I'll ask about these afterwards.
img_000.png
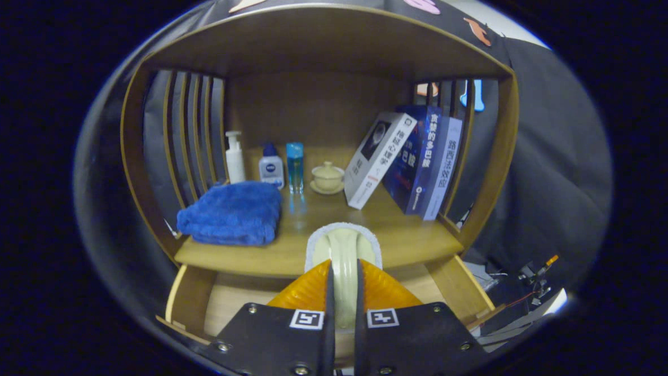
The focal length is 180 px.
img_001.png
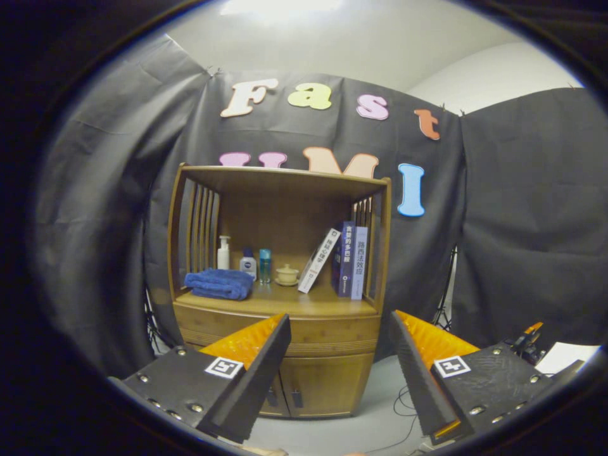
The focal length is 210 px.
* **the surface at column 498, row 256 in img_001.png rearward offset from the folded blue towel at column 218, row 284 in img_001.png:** 13 centimeters
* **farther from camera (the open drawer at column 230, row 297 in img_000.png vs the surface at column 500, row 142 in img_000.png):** The open drawer at column 230, row 297 in img_000.png
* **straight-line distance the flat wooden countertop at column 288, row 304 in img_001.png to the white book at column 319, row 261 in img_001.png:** 19 centimeters
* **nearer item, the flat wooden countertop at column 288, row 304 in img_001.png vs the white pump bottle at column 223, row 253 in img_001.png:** The flat wooden countertop
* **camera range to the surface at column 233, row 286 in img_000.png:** 30 centimeters
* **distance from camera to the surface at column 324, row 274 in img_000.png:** 12 centimeters
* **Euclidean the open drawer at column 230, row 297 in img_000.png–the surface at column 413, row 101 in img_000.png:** 73 centimeters
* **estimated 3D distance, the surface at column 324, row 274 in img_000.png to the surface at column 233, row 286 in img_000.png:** 33 centimeters
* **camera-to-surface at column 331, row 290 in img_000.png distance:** 9 centimeters
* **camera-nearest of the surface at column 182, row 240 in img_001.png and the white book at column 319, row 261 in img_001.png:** The white book at column 319, row 261 in img_001.png
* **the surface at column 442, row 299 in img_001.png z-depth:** 97 centimeters
